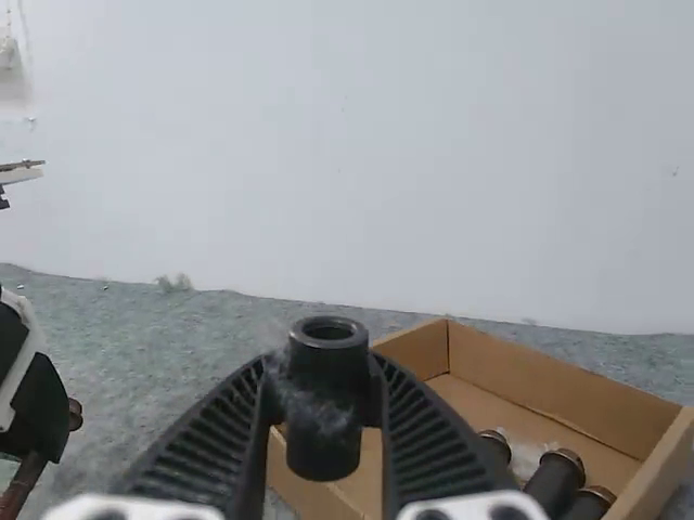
| more distant: the surface at 450,35 or the surface at 445,462 | The surface at 450,35. |
| depth offset the plain white wall at 434,163 relative to the surface at 570,447 | 5.7 inches. |
| the surface at 335,126 camera distance | 16.5 inches. |
| the surface at 41,342 compared to the surface at 358,224, nearer | The surface at 41,342. |
| the surface at 465,155 distance from lens | 15.4 inches. |
| the surface at 465,155 → the plain white wall at 434,163 length | 1.0 inches. |
| true distance the surface at 358,224 to the surface at 570,447 | 9.8 inches. |
